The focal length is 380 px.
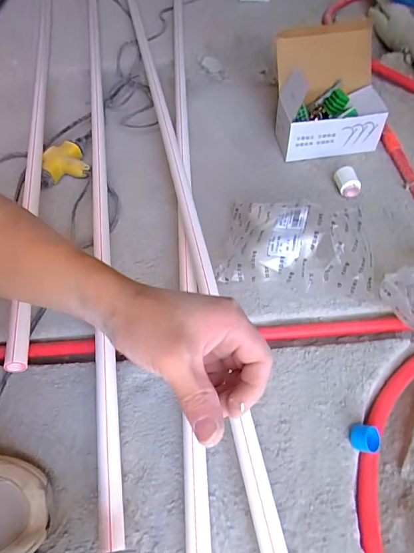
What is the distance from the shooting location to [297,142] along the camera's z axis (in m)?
0.700

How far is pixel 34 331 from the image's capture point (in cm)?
54.5

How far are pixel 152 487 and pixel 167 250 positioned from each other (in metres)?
0.378

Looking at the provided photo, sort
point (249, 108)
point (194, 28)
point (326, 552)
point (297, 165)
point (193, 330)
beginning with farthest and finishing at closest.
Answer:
point (194, 28) > point (249, 108) > point (297, 165) > point (326, 552) > point (193, 330)

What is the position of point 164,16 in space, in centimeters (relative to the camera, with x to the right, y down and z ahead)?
(-12.3, -75.4, 109.4)

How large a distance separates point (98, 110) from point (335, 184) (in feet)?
1.619

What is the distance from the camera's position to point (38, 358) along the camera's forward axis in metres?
0.532

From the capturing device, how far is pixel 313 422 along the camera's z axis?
449 mm

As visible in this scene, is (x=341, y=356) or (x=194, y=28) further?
(x=194, y=28)

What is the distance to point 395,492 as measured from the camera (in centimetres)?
42.1

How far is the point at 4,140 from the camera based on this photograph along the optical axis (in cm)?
102.7

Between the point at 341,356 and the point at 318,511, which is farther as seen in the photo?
the point at 341,356

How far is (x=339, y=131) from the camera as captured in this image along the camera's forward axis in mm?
690

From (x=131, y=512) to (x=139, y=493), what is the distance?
0.76 inches

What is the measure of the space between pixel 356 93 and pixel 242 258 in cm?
44.2

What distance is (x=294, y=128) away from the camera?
0.675 m

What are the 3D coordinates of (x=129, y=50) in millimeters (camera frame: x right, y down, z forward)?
(-202, -589, 980)

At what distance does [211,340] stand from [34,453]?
31.7 cm

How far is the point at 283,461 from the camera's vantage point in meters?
0.426

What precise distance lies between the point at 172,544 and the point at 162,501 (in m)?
0.040

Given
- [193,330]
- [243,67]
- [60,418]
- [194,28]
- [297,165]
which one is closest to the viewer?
[193,330]

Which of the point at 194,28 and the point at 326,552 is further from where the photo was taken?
the point at 194,28

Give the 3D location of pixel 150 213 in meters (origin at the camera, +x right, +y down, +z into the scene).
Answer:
(-0.104, -0.116, 0.695)
